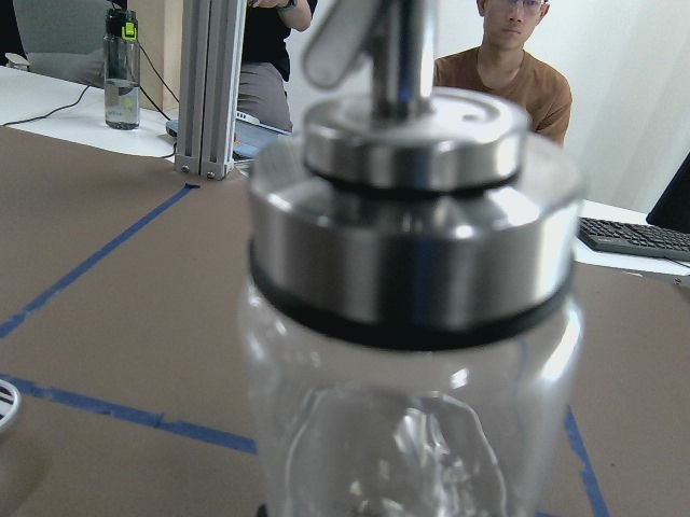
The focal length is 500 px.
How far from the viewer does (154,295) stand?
15.68 inches

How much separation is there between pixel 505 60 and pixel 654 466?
1.354m

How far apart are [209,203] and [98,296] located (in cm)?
21.5

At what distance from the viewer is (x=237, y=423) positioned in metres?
0.302

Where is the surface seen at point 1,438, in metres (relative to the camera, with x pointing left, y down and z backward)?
(0.181, 0.096, -0.260)

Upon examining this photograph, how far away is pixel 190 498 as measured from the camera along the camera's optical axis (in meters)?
0.253

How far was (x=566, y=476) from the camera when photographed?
31.6 cm

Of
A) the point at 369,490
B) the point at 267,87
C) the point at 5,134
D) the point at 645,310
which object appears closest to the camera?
the point at 369,490

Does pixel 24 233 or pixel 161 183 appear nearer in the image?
pixel 24 233

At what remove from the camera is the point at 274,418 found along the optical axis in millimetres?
286

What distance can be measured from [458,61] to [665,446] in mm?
1410

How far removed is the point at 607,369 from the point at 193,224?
41.7 cm

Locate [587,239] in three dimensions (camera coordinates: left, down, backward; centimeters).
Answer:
(-47.6, -3.4, -98.6)

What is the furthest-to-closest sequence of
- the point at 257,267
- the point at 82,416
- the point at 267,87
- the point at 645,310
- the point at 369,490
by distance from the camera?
the point at 267,87
the point at 645,310
the point at 257,267
the point at 82,416
the point at 369,490

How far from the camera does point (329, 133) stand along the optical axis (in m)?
0.368

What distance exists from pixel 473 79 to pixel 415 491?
1491mm

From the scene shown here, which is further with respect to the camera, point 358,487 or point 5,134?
point 5,134

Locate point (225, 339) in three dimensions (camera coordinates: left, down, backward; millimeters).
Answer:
(89, 61, -367)

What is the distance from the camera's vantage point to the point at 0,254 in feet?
1.334

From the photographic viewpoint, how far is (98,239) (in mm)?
457

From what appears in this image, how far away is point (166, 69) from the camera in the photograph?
1199 mm

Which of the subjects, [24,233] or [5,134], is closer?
[24,233]

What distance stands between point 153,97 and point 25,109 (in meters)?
0.276
